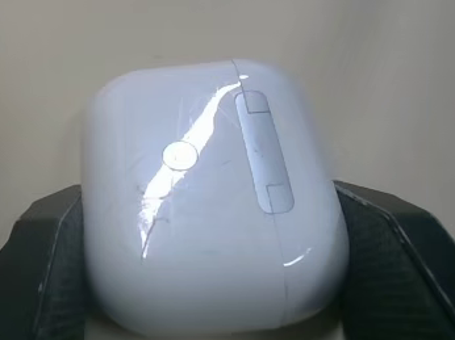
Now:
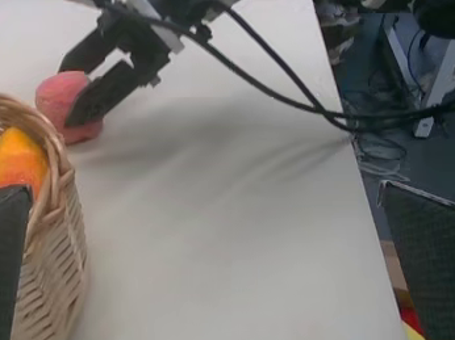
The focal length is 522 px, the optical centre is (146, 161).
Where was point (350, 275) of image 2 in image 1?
out of view
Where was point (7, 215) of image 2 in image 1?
on the gripper
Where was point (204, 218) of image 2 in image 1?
out of view
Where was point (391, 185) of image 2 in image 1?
on the gripper
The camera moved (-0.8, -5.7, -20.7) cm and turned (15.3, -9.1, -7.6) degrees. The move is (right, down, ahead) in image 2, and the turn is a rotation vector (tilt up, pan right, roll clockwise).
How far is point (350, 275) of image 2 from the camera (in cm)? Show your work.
In image 1: out of view, so can't triangulate
Depth by eye ≈ 33.4 cm
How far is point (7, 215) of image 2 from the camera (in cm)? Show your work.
In image 1: it moves with the camera, so can't triangulate
Depth by eye ≈ 8.8 cm
